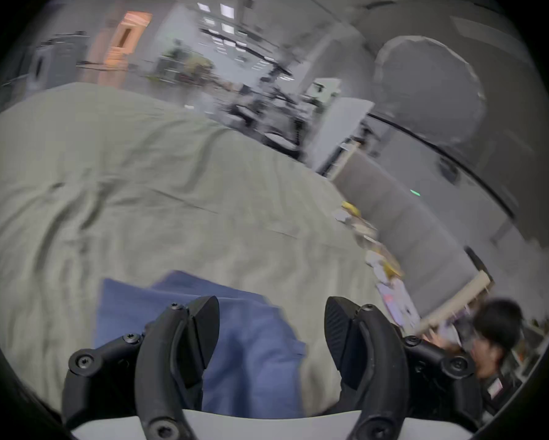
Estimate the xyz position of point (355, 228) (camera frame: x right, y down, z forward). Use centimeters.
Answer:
(40.5, 4.4, 81.4)

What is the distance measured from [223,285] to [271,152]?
3.068 feet

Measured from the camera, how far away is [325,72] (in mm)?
4388

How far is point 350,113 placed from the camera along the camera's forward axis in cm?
256.2

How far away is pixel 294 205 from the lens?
0.623m

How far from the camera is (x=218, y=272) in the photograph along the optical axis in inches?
10.01

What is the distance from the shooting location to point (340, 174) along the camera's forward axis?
1.219 m

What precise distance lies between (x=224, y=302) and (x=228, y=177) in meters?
0.370

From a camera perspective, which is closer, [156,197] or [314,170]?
[156,197]

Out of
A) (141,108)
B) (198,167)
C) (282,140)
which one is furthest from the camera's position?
(282,140)

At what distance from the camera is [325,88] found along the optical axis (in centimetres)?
328.0

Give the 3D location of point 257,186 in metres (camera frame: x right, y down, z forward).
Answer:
(-0.055, -0.107, 0.556)

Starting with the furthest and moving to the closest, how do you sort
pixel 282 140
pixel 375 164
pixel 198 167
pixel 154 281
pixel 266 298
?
pixel 282 140
pixel 375 164
pixel 198 167
pixel 266 298
pixel 154 281

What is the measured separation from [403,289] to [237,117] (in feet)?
12.867

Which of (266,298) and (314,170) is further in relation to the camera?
(314,170)

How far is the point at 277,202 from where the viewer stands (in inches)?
21.86

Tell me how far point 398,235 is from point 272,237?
29.02 inches

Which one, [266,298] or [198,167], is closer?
[266,298]

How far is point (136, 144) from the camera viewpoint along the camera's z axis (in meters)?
0.333

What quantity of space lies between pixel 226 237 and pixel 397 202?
90.8cm

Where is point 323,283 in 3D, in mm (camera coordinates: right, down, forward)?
(118, 151, 390)

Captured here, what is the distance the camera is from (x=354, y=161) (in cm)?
112.7

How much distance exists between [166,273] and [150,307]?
0.058m
